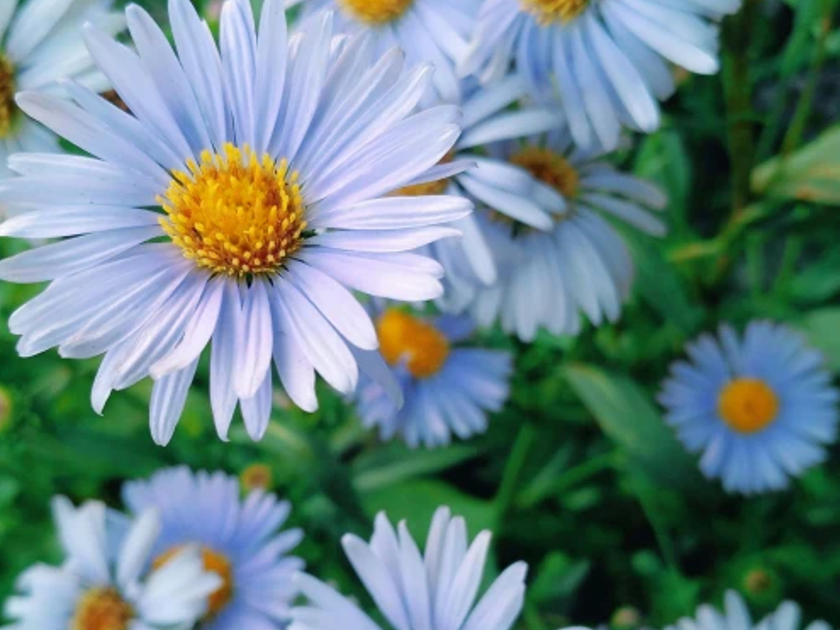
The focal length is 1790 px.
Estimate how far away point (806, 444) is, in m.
0.277
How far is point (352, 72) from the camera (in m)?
0.177
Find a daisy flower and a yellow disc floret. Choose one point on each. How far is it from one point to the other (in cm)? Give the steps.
Daisy flower: pixel (229, 209), depth: about 18.1 cm
Yellow disc floret: pixel (235, 213), depth: about 18.1 cm
Difference across the image: about 0.1 cm
Depth difference = 18.1 - 18.1 = 0.0 cm
Total distance = sqrt(difference across the image^2 + depth difference^2) = sqrt(0.1^2 + 0.0^2) = 0.1 cm
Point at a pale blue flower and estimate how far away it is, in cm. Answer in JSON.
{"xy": [752, 406], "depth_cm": 28.1}
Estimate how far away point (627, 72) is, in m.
0.204
